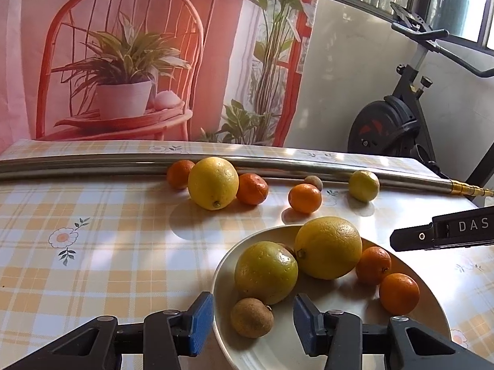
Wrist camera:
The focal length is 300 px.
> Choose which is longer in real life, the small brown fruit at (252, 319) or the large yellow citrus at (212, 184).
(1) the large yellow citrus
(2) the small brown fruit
1
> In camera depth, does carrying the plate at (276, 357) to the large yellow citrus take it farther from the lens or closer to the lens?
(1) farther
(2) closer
1
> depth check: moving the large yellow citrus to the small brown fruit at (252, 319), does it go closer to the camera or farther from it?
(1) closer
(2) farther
1
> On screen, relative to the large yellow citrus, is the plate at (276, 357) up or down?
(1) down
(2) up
1
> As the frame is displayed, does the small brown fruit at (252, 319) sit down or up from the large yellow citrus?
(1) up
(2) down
2
